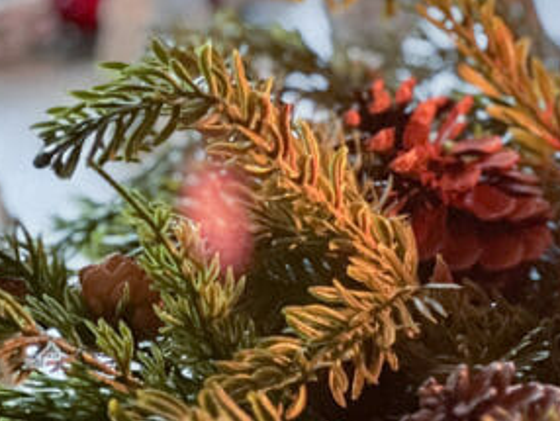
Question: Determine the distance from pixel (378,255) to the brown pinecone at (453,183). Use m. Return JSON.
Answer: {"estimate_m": 0.060}

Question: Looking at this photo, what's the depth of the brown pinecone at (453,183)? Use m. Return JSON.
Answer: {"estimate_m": 0.996}

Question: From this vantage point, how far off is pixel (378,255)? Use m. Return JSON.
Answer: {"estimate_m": 0.943}

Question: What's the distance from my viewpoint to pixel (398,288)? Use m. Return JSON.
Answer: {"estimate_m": 0.939}

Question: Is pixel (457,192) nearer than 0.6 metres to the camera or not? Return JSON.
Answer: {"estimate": false}

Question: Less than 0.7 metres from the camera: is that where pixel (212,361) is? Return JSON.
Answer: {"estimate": false}

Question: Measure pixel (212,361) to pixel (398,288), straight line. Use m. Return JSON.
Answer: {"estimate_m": 0.057}

